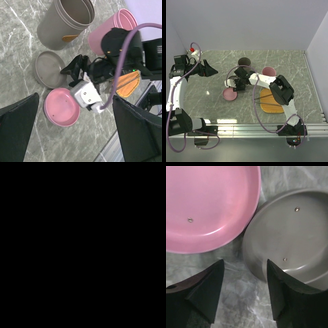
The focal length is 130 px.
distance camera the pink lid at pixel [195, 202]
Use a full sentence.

The pink lid at pixel [195, 202] lies at roughly 12.3cm from the camera.

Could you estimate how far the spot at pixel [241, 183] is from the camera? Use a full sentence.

Seen from the camera, the spot at pixel [241, 183] lies at a depth of 11.7cm.

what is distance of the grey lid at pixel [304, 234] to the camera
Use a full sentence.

In camera coordinates, the grey lid at pixel [304, 234] has a depth of 15.3cm.

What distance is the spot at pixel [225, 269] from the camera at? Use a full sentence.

From the look of it, the spot at pixel [225, 269] is 16.1cm from the camera.

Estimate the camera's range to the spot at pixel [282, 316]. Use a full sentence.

From the look of it, the spot at pixel [282, 316] is 7.3cm from the camera.

